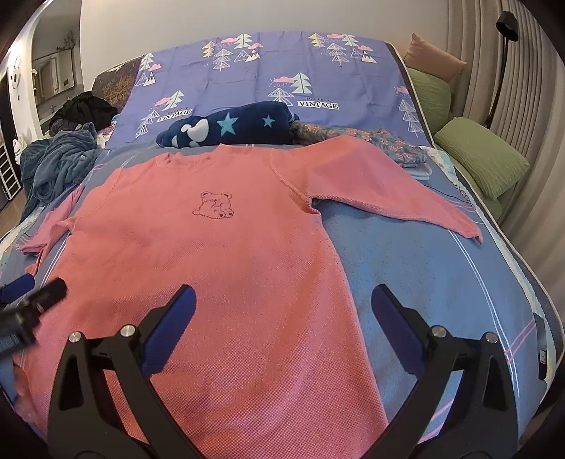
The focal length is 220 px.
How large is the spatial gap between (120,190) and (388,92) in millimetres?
1104

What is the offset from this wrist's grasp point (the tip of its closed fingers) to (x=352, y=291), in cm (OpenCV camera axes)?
(6.2, 2.5, 5.6)

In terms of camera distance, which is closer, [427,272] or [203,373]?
[203,373]

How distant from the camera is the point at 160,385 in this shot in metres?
0.108

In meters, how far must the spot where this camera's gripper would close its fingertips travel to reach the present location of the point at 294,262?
0.076

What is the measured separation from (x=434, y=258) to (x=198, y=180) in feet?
1.129

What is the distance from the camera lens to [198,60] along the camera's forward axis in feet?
2.784

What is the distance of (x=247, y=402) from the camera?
0.356 ft

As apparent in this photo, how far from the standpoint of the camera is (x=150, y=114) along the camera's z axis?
0.773 meters

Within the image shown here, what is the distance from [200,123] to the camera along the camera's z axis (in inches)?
18.39

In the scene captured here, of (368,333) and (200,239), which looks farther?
(200,239)

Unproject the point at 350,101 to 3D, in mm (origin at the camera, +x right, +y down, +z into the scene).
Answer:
(288, -528, 794)

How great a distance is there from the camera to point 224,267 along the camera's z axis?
0.197m

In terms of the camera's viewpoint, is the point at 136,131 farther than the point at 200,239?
Yes

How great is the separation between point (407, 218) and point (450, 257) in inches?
3.27

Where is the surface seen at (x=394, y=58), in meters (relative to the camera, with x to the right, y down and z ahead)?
(0.627, -0.937, 0.838)

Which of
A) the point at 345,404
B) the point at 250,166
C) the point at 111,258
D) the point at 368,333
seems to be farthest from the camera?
the point at 250,166

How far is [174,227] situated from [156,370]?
19.4 cm

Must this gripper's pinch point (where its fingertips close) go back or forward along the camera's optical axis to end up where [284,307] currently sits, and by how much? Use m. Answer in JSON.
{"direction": "forward", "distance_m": 0.041}

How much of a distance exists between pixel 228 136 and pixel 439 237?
1.518ft

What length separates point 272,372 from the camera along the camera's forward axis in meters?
0.128

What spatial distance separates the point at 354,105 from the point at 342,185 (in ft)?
2.343

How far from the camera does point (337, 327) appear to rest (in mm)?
155

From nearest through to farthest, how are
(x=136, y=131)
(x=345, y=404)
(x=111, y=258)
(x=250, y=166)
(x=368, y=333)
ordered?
(x=345, y=404) → (x=368, y=333) → (x=111, y=258) → (x=250, y=166) → (x=136, y=131)

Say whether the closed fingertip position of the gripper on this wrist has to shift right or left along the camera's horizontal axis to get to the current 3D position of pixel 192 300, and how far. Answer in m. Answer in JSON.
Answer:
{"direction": "left", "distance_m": 0.051}

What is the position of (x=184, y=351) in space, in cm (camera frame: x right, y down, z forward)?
(-7.7, 9.8, 13.5)

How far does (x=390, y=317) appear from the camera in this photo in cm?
8.8
